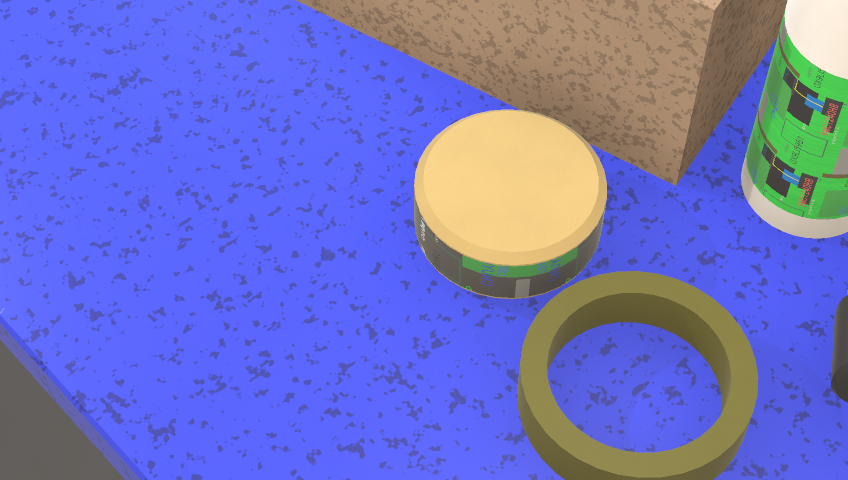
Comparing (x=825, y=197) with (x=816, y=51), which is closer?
(x=816, y=51)

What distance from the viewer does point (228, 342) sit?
0.714 metres

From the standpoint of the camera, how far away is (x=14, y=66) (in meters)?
0.802

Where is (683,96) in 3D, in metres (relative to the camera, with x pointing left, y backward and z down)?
(-0.113, -0.713, -0.062)

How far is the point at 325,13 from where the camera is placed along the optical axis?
821 mm

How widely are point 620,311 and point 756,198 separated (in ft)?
0.295

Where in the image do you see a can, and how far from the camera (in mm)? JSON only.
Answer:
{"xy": [509, 203], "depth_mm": 713}

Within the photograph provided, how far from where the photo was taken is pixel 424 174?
2.369 feet

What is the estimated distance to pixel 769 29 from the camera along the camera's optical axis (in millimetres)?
787

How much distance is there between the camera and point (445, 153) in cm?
72.9

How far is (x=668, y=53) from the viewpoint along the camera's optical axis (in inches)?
27.50

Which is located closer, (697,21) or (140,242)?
(697,21)

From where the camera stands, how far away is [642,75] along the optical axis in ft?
2.357

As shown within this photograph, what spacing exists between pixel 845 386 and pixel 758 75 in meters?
0.183

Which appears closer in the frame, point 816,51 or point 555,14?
point 816,51

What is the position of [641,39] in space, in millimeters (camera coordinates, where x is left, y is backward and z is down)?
(-93, -702, -86)

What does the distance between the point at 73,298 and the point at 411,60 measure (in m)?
0.203

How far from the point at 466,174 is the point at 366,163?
0.216 feet
